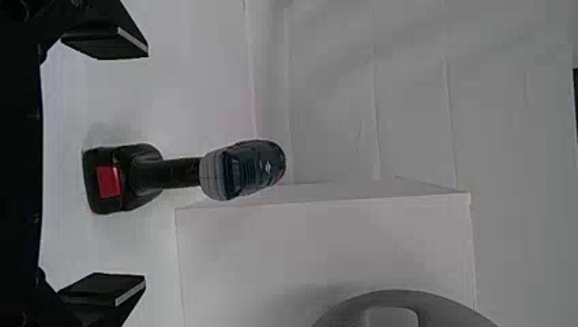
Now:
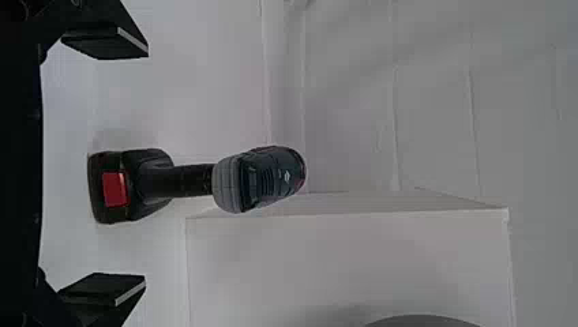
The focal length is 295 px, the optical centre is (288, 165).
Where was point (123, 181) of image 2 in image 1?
[116, 175]
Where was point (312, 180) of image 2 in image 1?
[297, 172]
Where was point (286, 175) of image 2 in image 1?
[267, 165]
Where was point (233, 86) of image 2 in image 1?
[218, 82]
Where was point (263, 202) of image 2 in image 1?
[246, 190]
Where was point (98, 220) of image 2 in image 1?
[95, 211]
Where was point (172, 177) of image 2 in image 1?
[162, 170]
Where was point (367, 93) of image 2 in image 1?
[348, 87]
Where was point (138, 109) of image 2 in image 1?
[127, 107]
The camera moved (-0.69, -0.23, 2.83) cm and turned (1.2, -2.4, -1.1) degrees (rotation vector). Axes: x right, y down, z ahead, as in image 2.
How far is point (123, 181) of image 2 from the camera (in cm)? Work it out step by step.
Same point in image 1: (116, 175)
Lens distortion: small
Corrected for the turn = (116, 175) rotated by (-1.2, 2.4, 1.1) degrees = (132, 178)
Shift in x = 132 − 123 = 9 px, too small to triangulate
Depth ≈ 24.6 cm
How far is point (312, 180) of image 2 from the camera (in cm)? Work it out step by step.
Same point in image 1: (297, 172)
Lens distortion: small
Corrected for the turn = (297, 172) rotated by (-1.2, 2.4, 1.1) degrees = (309, 178)
Shift in x = 309 − 312 = -3 px, too small to triangulate
Depth ≈ 94.5 cm
